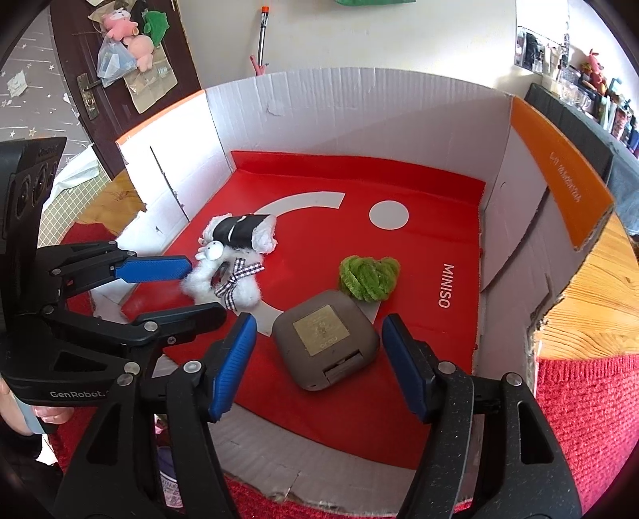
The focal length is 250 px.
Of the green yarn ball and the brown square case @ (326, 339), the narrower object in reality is the green yarn ball.
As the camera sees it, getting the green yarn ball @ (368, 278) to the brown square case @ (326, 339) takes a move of 2.3 centimetres left, 2.9 centimetres down and 1.6 centimetres back.
